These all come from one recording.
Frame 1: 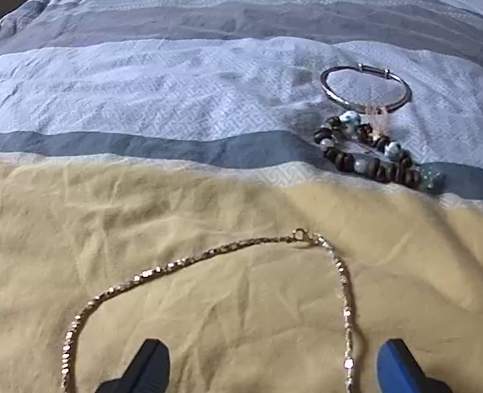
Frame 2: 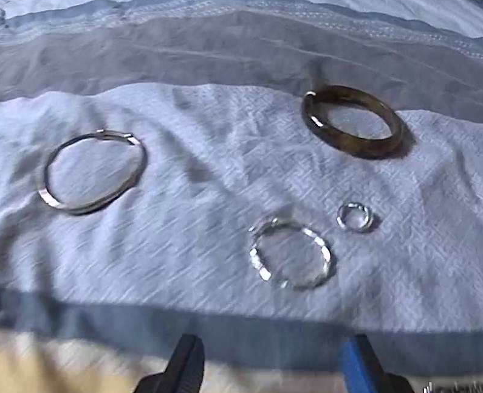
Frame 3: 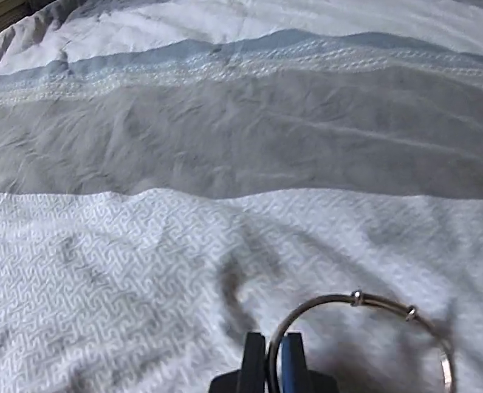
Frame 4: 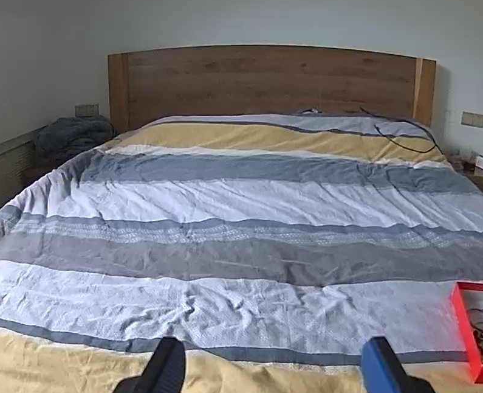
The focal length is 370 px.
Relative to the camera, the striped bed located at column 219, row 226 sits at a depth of 34.2 inches.
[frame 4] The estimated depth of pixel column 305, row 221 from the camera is 35.4 inches.
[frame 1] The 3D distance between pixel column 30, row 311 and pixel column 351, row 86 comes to 10.0 inches.
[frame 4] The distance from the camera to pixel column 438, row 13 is 70.2 inches.
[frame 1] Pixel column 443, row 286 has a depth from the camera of 5.5 inches.
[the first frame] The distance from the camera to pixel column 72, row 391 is 5.0 inches.
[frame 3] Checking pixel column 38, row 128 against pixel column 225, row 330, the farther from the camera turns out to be pixel column 38, row 128.
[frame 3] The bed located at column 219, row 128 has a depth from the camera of 9.6 inches.
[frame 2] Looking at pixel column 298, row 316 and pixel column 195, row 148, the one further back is pixel column 195, row 148.
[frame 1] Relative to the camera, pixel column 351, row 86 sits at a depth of 10.5 inches.
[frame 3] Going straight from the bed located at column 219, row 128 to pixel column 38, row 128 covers 7.1 inches.
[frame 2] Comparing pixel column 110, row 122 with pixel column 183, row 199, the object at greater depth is pixel column 110, row 122.
